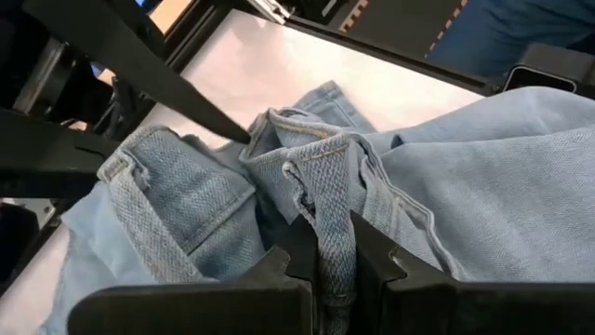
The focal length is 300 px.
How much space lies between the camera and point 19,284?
0.417 meters

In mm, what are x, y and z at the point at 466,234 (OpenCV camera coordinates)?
(98, 37, 178)

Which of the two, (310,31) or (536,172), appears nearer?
(536,172)

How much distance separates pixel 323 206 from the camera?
0.083m

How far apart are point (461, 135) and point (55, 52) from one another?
0.752 ft

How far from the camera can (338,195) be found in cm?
8.4

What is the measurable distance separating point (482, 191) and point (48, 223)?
1.757ft

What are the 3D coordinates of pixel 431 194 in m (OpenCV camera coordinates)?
(0.083, 0.015, 0.190)

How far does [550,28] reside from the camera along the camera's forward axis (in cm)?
52.1

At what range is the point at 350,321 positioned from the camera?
0.260 ft

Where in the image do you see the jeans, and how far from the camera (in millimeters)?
(332,244), 78 millimeters

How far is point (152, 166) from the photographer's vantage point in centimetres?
10.7

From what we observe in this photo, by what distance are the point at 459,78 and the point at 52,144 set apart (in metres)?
0.328

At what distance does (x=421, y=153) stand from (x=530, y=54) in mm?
132

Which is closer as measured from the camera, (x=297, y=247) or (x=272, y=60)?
(x=297, y=247)

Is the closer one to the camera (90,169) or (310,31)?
(90,169)

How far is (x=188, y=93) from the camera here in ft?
0.415

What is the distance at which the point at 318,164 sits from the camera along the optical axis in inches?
3.31
